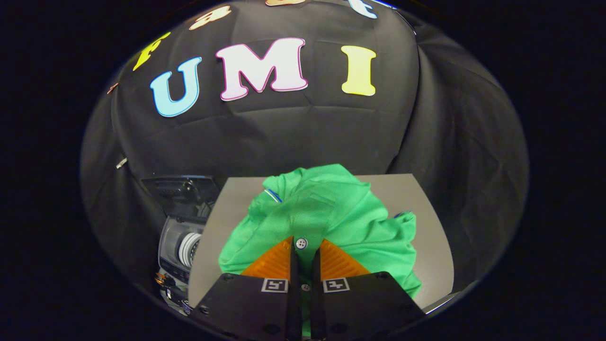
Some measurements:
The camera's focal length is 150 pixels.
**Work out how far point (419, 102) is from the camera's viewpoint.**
~433 mm

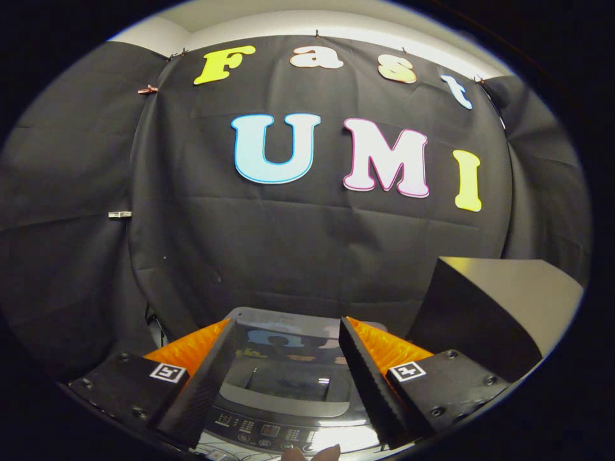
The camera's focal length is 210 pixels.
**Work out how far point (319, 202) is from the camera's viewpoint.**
~670 mm

